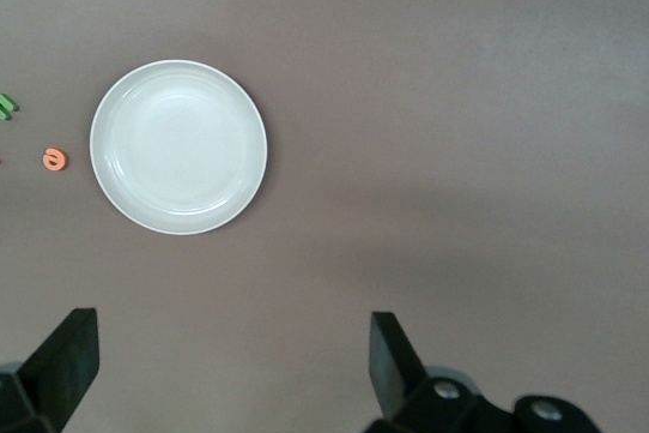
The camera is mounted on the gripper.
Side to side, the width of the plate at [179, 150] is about 0.197 metres.
